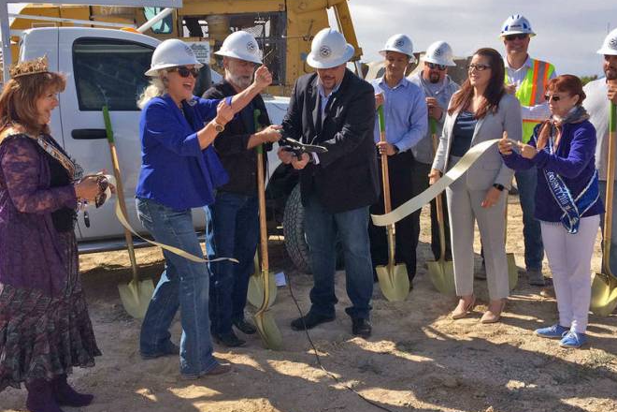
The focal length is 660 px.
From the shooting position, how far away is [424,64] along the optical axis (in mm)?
5398

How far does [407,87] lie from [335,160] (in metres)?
1.18

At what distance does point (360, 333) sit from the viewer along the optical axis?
451cm

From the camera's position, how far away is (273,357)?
416cm

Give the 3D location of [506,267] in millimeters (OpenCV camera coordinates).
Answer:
(1389, 430, 4671)

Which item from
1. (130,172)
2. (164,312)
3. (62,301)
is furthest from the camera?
(130,172)

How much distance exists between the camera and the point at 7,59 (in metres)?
4.53

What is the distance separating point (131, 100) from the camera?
5099mm

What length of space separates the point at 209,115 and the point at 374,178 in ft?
3.90

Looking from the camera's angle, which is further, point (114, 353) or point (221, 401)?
point (114, 353)

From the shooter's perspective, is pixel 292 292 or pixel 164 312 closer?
pixel 164 312

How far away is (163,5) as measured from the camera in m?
5.41

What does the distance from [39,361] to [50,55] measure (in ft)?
8.43

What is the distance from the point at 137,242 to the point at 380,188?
1.98 meters

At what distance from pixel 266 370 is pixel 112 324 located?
5.00ft

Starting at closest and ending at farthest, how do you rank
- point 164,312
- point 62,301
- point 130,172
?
point 62,301 < point 164,312 < point 130,172

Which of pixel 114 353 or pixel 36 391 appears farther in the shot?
pixel 114 353

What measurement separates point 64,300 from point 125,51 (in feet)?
8.11

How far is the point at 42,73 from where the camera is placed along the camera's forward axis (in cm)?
309

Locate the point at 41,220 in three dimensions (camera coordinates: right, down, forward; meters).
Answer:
(-1.27, 0.07, 3.14)

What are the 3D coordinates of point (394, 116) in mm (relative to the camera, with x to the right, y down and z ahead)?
(657, -686, 5093)

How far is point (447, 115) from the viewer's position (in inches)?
186

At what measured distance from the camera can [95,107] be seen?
4.98 m
